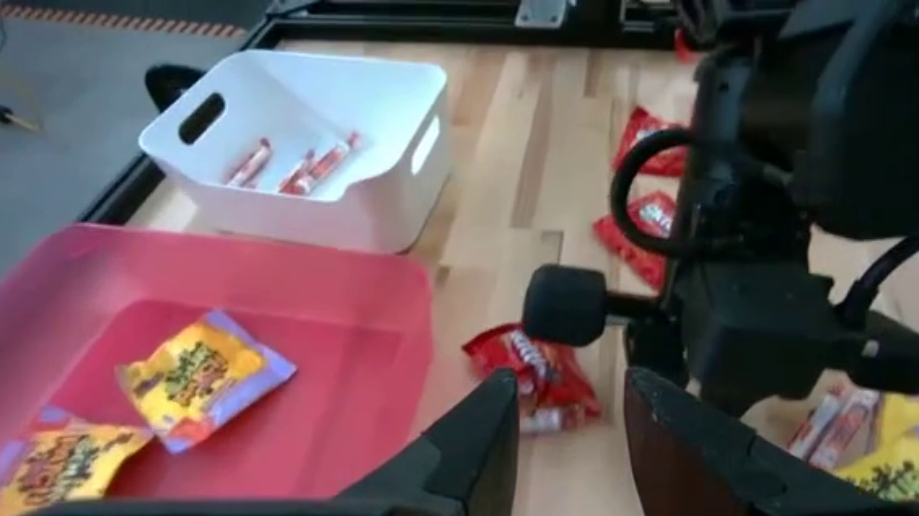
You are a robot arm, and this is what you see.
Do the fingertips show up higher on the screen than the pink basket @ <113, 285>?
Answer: No
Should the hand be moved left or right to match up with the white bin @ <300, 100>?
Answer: left
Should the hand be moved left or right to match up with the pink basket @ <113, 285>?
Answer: left
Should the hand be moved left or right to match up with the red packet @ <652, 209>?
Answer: right
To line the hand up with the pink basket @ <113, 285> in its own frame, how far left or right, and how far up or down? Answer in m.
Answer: 0.300 to the left; 0.062 down
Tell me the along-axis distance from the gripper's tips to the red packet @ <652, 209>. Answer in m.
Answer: 0.312
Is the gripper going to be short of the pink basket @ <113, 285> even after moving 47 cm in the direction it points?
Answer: No
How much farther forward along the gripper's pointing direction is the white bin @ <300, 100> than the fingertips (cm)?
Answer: 39.4
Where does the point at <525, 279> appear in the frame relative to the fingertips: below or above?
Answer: Above
